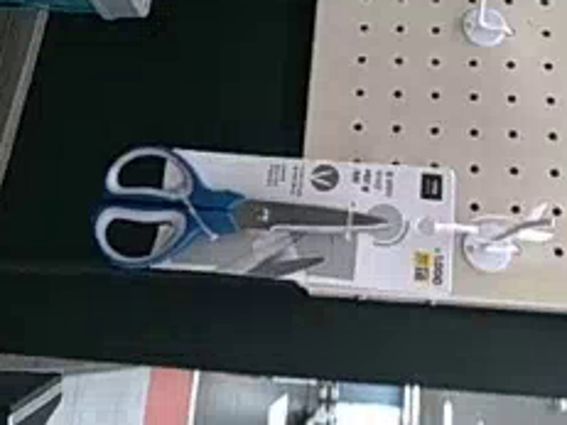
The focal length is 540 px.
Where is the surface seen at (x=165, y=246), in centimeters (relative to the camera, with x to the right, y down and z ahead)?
(-6.7, 1.9, 31.4)

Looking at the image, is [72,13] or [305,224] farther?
[72,13]

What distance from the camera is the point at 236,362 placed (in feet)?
1.345

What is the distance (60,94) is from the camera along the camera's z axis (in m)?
0.481

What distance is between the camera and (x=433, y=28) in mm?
413

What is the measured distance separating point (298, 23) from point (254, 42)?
0.140 ft

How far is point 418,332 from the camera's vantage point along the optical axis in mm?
398

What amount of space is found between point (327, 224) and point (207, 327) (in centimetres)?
16.2

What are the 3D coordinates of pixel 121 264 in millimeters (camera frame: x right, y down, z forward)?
(-93, 29, 318)

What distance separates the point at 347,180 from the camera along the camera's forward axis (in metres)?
0.313

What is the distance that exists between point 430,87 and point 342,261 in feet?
0.589

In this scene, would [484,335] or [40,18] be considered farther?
[40,18]

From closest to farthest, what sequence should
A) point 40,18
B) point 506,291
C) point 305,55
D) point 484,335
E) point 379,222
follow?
1. point 379,222
2. point 506,291
3. point 484,335
4. point 305,55
5. point 40,18

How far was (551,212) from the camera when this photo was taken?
14.44 inches

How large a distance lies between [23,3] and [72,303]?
0.227m

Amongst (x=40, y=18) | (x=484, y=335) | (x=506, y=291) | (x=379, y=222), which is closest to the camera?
(x=379, y=222)

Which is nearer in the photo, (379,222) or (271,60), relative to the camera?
(379,222)

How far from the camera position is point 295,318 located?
41.1 centimetres

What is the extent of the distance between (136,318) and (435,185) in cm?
25.5

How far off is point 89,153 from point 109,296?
4.85 inches

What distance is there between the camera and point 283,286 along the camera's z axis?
415 mm

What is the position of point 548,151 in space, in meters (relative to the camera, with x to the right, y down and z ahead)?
(0.196, -0.045, 0.378)

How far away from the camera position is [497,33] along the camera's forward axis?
15.80 inches
